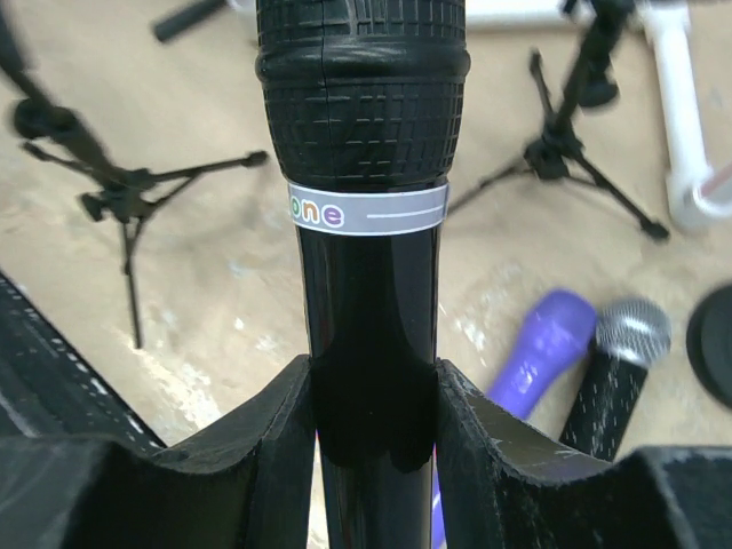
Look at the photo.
Q1. how much behind the spot at pixel <329, 122> is the spot at pixel <191, 192>
Measure in cm. Reply in plain English.
A1. Estimated 36.0 cm.

Q2. how much behind the spot at pixel <411, 64> is the spot at pixel <681, 237>
Measure in cm. Reply in plain English.
A2. Estimated 30.2 cm.

Q3. Let me know the depth of the spot at pixel <79, 342>. Measure in cm. Reply in plain English.
A3. It's 42.9 cm away.

Q4. the camera and the spot at pixel <2, 168> more than 30 cm apart? Answer yes or no.
A4. yes

Q5. What distance separates the spot at pixel <504, 28> from the camera, in cm? Reply in plain English.
A5. 45.2 cm or so.

Q6. The spot at pixel <79, 342> and the spot at pixel <504, 28>: distance, in cm? Reply in plain English.
A6. It comes to 46.8 cm.

